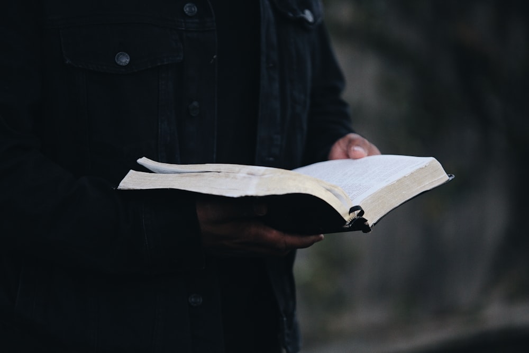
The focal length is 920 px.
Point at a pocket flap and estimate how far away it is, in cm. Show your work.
Position in the image: (119, 46)
Opposite edges: (62, 46), (182, 47)
Apparent size = sqrt((182 - 62)^2 + (47 - 46)^2) = 120 px
Real size ≈ 11.8 cm
Distance from the camera = focal length * real size / apparent size = 920 * 11.8 / 120 = 90.5 cm
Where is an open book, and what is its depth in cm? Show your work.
Position in the image: (306, 189)
Opposite edges: (120, 183), (451, 178)
Apparent size = sqrt((451 - 120)^2 + (183 - 178)^2) = 331 px
Real size ≈ 30.4 cm
Distance from the camera = focal length * real size / apparent size = 920 * 30.4 / 331 = 84.5 cm
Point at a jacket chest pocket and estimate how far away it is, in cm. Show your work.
Position in the image: (119, 85)
Opposite edges: (111, 162), (125, 24)
Apparent size = sqrt((125 - 111)^2 + (162 - 24)^2) = 139 px
Real size ≈ 13.9 cm
Distance from the camera = focal length * real size / apparent size = 920 * 13.9 / 139 = 92.0 cm
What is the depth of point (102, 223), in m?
0.866
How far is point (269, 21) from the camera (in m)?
1.009
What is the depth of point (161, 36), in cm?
92.7
